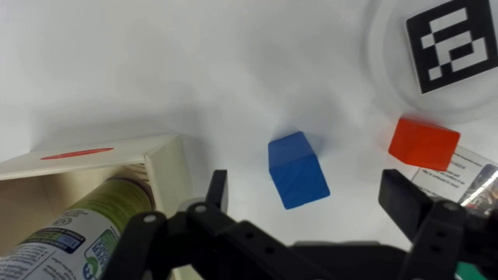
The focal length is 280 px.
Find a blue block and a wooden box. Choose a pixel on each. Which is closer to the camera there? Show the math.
Blue block: pixel (298, 179), depth: about 17.6 cm
Wooden box: pixel (169, 175), depth: about 20.6 cm
Compare the depths: 17.6 < 20.6
Closer to the camera: blue block
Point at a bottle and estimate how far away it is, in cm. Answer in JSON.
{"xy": [89, 230], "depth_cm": 17.5}
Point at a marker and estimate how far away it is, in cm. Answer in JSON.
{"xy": [453, 44], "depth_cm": 20.2}
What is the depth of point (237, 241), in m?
0.088
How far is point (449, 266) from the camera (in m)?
0.076
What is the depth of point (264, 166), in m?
0.238
